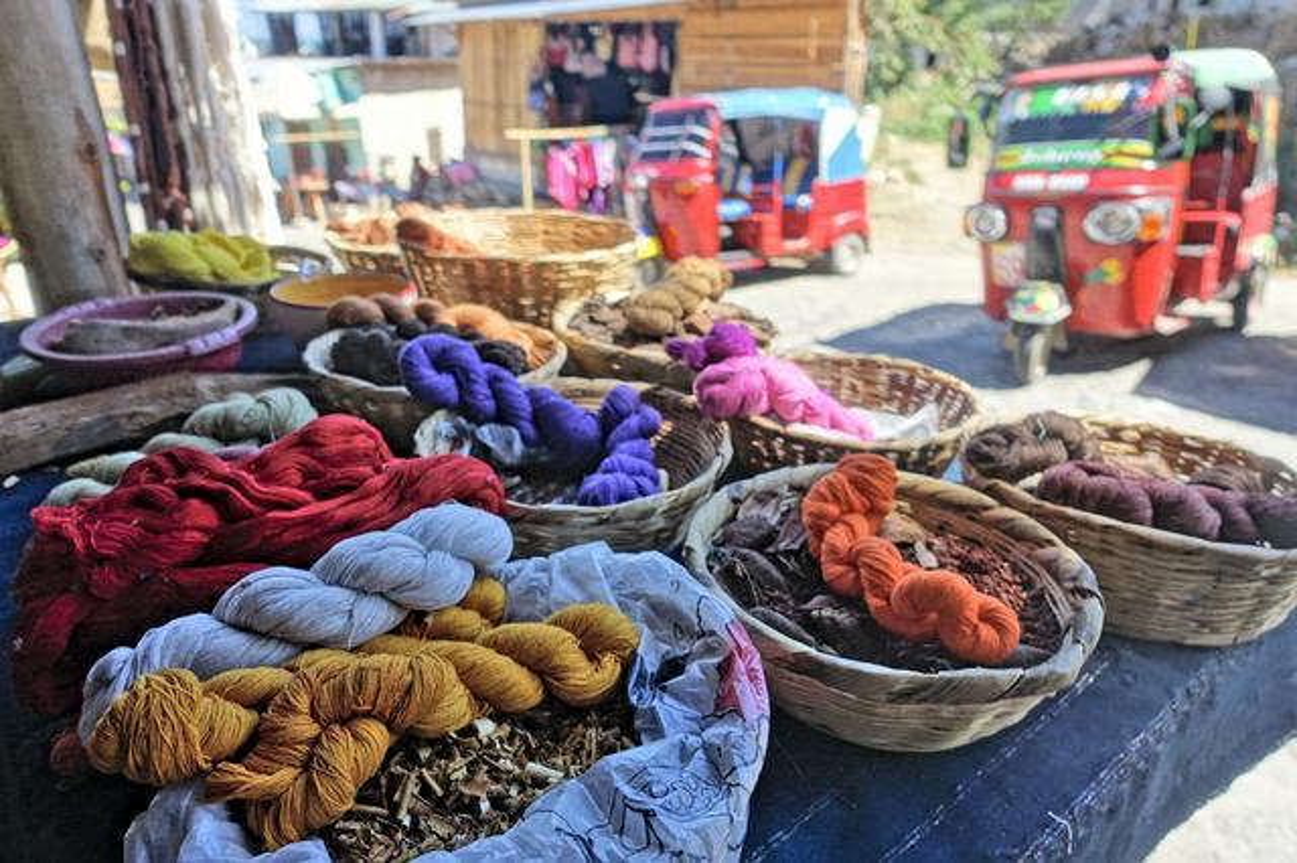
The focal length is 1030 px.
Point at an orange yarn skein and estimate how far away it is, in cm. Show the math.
Location: (894, 578)
Edge pixels: (811, 487), (998, 663)
Apparent size = sqrt((998 - 811)^2 + (663 - 487)^2) = 257 px
Physical size: about 16.7 cm
Distance = focal length * physical size / apparent size = 1030 * 16.7 / 257 = 66.9 cm
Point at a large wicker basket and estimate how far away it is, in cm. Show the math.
Location: (908, 691)
Edge pixels: (685, 562), (1095, 643)
Apparent size = sqrt((1095 - 685)^2 + (643 - 562)^2) = 418 px
Physical size: about 25.2 cm
Distance = focal length * physical size / apparent size = 1030 * 25.2 / 418 = 62.1 cm
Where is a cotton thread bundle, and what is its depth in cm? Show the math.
Location: (345, 712)
Edge pixels: (98, 768), (637, 643)
Apparent size = sqrt((637 - 98)^2 + (768 - 643)^2) = 553 px
Physical size: about 28.3 cm
Distance = focal length * physical size / apparent size = 1030 * 28.3 / 553 = 52.7 cm
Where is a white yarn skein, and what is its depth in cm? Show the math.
Location: (317, 604)
Edge pixels: (86, 689), (507, 527)
Apparent size = sqrt((507 - 86)^2 + (689 - 527)^2) = 451 px
Physical size: about 25.4 cm
Distance = focal length * physical size / apparent size = 1030 * 25.4 / 451 = 58.0 cm
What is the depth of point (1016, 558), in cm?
73.1
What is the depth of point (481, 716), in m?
0.573
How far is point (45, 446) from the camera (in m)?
0.960
